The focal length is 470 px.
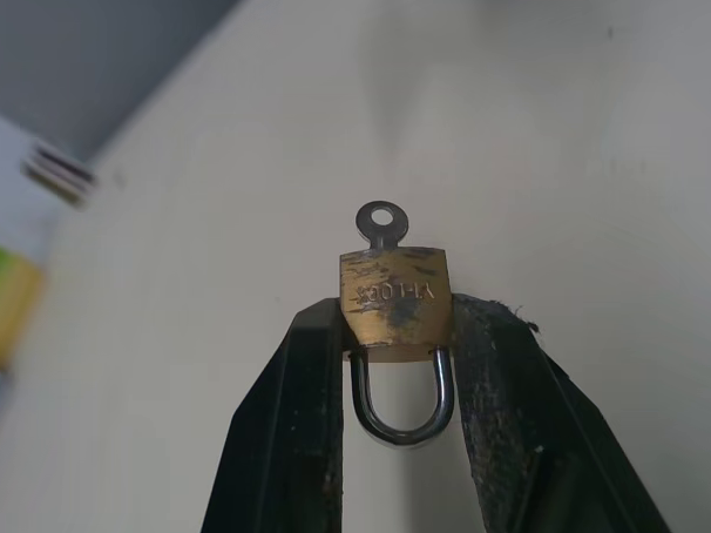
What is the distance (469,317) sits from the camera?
8.4 cm

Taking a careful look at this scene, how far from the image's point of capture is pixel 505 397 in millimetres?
66

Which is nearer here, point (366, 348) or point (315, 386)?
point (315, 386)

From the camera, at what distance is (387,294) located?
9.2 cm

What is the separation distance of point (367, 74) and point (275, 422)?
0.21 m

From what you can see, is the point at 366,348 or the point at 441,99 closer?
the point at 366,348

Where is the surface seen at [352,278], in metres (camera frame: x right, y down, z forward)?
(-0.001, 0.003, 0.096)

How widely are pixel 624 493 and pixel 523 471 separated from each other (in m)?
0.01

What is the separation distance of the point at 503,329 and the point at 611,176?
0.07 metres

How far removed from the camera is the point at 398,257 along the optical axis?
96mm

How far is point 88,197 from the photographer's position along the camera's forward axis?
1.961 ft

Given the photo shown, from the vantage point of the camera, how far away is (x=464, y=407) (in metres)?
0.09

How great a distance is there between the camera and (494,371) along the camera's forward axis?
0.233ft

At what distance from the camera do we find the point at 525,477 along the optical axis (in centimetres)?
6.0

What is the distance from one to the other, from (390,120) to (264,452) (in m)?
0.18

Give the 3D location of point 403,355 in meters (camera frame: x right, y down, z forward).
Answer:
(0.010, 0.018, 0.094)

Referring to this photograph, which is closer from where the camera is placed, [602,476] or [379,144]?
[602,476]

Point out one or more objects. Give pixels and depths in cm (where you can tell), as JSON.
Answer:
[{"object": "key", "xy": [383, 222]}, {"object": "padlock", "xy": [392, 297], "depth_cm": 9.2}]
